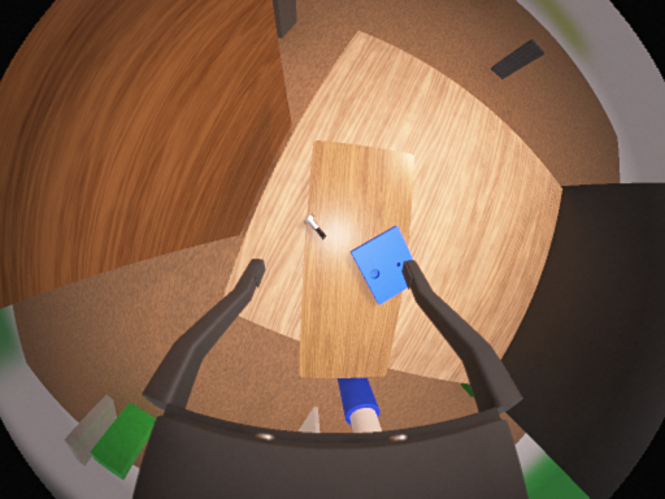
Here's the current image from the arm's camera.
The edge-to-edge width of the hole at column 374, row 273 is 2 cm.
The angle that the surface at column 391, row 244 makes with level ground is 0 degrees.
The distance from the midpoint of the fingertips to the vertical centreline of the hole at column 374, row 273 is 13 cm.
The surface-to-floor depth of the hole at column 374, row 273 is 1 cm.
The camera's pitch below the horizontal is 81 degrees.
